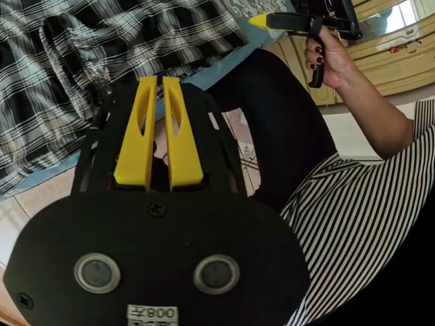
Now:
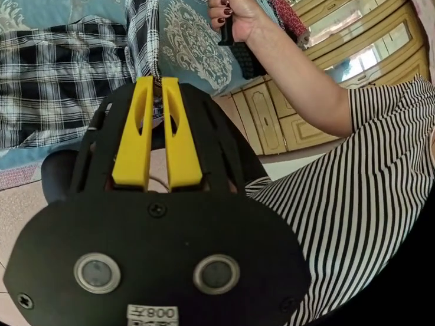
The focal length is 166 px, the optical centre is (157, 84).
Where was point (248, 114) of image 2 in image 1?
[297, 61]
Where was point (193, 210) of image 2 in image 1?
on the gripper
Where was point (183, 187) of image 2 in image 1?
on the gripper
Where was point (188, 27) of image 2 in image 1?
out of view
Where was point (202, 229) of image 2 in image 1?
on the gripper
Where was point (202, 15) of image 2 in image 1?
out of view
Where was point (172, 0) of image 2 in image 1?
out of view
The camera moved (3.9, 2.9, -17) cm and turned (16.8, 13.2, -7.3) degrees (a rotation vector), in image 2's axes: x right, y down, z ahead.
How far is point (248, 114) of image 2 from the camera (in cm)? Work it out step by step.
Match in image 1: (297, 61)
Lens distortion: too large to triangulate
Estimated depth ≈ 240.6 cm
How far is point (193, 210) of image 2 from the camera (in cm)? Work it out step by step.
Match in image 1: it moves with the camera, so can't triangulate
Estimated depth ≈ 4.7 cm
